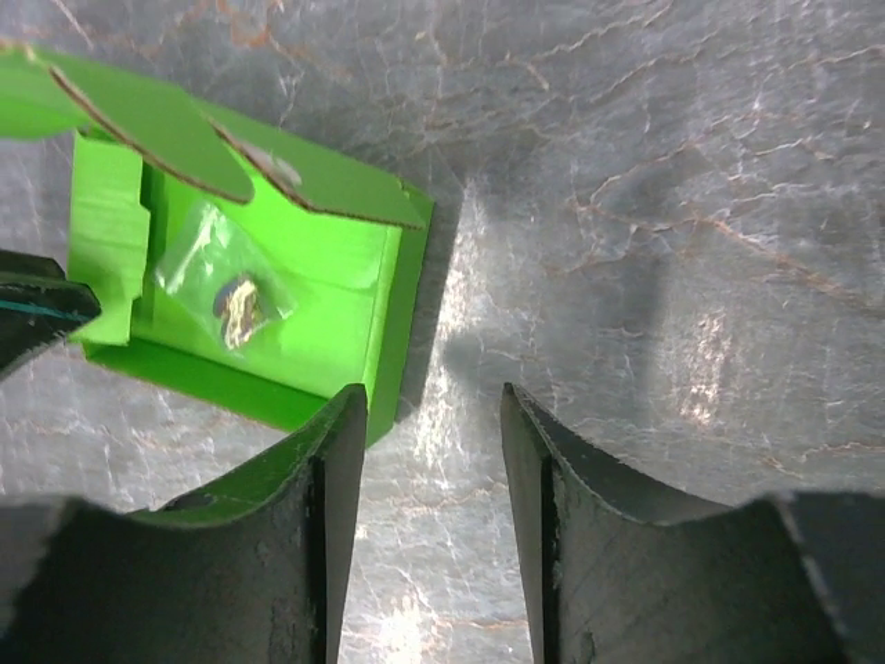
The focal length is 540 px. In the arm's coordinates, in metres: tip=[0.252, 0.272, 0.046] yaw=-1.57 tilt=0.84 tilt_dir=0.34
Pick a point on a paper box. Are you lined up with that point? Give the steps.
Paper box: at (349, 277)
Where the gripper would land if it went straight down: (467, 377)
Error right in the picture ≈ -0.042 m
Error up in the picture ≈ 0.034 m
Picture right, in the arm's axes = (cos(yaw), sin(yaw)) = (cos(-1.57), sin(-1.57)) = (0.001, -1.000)
Picture up, in the arm's axes = (-sin(yaw), cos(yaw)) = (1.000, 0.001)
Move = error right × picture right + error up × picture up = -0.042 × (0.001, -1.000) + 0.034 × (1.000, 0.001) = (0.034, 0.042) m
Target = tip + move = (0.252, 0.272) + (0.034, 0.042) = (0.286, 0.314) m
Distance to move = √(0.034² + 0.042²) = 0.054 m
Lined up (within 0.02 m)? 0.054 ≥ 0.02, so no
